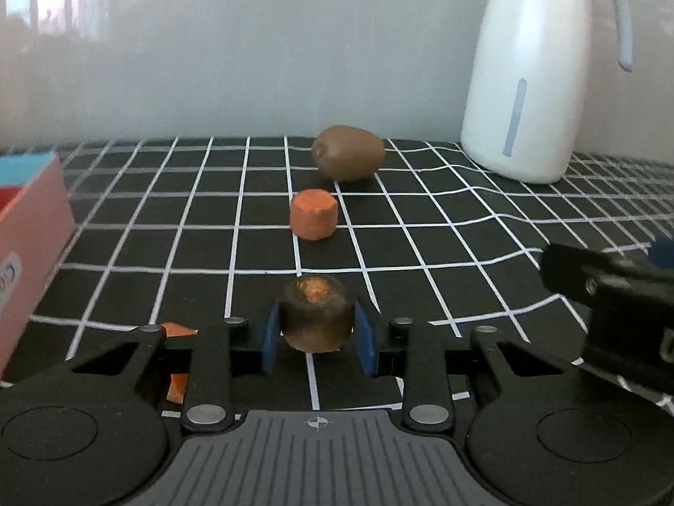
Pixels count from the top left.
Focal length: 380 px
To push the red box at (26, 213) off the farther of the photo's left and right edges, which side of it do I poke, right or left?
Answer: Left.
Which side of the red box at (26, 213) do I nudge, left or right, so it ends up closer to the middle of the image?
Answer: Left.
